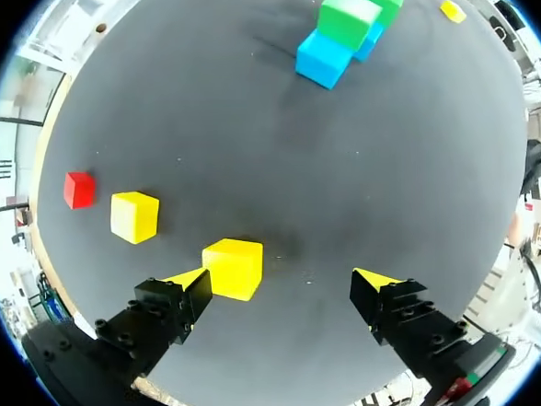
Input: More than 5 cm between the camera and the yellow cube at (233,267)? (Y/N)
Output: Y
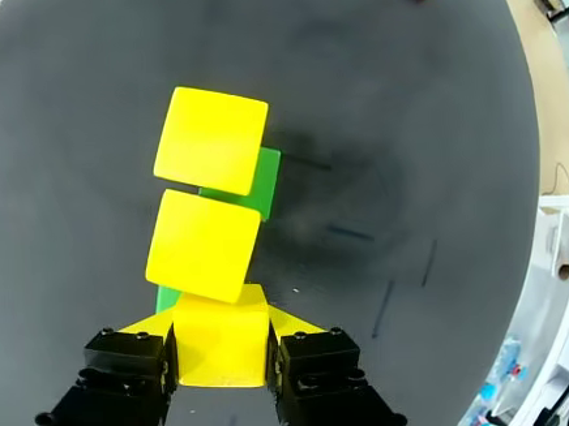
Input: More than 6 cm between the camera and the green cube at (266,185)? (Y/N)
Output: Y
